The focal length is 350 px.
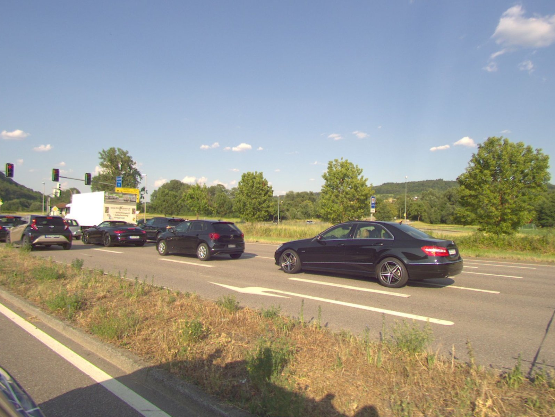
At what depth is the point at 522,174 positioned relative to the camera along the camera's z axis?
27261 mm

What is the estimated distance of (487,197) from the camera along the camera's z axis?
27.3 metres

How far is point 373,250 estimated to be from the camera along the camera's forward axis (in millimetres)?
7854

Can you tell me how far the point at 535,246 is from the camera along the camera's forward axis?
1814 centimetres

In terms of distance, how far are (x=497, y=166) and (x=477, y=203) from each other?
3488mm

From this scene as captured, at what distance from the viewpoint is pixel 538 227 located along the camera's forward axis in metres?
18.2

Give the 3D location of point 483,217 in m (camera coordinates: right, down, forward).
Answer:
(17.34, 0.76, 29.10)

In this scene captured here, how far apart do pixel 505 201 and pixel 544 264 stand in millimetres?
19371

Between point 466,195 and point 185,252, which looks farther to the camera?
point 466,195

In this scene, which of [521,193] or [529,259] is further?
[521,193]

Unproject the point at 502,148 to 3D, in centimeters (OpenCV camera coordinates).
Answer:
(1799, -468, 2759)

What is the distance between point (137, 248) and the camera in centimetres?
1768

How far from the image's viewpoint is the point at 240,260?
1280 centimetres

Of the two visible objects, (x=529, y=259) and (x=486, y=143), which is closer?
(x=529, y=259)

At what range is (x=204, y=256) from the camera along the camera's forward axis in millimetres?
11900

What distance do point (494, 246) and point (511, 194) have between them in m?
12.9

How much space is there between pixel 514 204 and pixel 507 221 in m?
2.93

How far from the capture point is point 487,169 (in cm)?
2815

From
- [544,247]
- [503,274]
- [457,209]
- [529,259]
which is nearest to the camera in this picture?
[503,274]

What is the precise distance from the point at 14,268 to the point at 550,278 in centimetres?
1421

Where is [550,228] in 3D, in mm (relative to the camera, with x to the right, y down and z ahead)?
(14546, 1028, 18415)

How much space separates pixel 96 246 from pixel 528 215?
30.2m

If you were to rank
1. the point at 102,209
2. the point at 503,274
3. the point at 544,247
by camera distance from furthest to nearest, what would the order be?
the point at 102,209, the point at 544,247, the point at 503,274
